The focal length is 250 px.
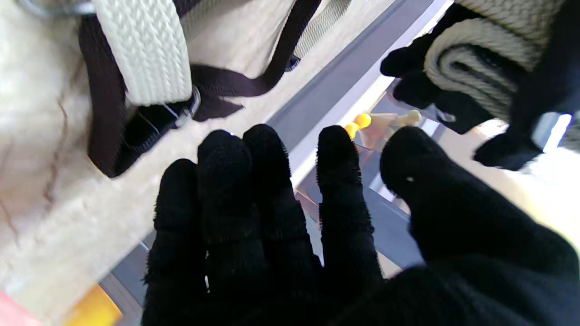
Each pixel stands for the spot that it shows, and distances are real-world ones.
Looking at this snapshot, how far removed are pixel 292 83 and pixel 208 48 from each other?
28.1 cm

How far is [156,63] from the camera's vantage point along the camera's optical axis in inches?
3.69

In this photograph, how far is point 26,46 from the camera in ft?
0.417

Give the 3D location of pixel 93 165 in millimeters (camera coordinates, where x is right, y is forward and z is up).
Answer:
(-173, 217, -2)

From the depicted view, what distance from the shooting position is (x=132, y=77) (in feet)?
0.308

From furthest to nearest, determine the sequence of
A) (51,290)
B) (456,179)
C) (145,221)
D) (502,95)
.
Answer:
(145,221), (51,290), (502,95), (456,179)

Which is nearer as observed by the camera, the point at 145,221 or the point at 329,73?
the point at 145,221

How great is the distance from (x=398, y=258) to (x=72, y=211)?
423mm

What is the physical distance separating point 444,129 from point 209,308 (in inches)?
23.11

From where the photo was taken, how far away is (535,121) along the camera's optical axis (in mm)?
97

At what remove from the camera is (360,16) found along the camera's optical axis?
580 millimetres

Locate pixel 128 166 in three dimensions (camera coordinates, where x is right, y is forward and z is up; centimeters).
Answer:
(-13.6, 20.8, -0.3)

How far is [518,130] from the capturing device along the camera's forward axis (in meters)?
0.103

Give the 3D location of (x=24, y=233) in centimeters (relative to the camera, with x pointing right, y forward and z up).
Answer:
(-21.9, 20.0, -5.8)

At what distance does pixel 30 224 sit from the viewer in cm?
20.0

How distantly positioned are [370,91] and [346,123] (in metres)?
0.117

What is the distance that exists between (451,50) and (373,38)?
61.1 cm

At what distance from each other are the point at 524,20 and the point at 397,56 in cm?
6.4

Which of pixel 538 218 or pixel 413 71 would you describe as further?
pixel 538 218

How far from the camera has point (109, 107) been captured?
16.9 centimetres

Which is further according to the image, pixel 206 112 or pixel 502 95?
pixel 206 112

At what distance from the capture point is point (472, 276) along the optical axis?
47mm

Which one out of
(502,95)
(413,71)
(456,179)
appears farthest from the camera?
(413,71)
